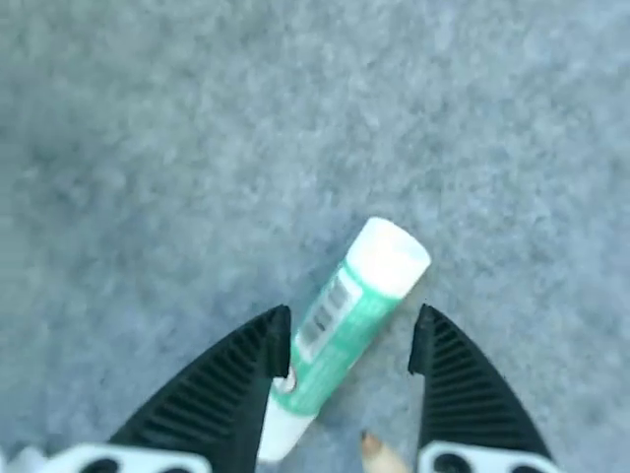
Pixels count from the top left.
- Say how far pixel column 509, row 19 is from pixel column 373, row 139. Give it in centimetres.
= 4.3
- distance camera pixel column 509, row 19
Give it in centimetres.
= 10.9
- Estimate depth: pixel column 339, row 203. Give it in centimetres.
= 12.9
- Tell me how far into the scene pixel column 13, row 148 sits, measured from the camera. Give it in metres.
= 0.139
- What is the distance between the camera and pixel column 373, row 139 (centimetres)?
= 12.2
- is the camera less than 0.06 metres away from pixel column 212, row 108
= no
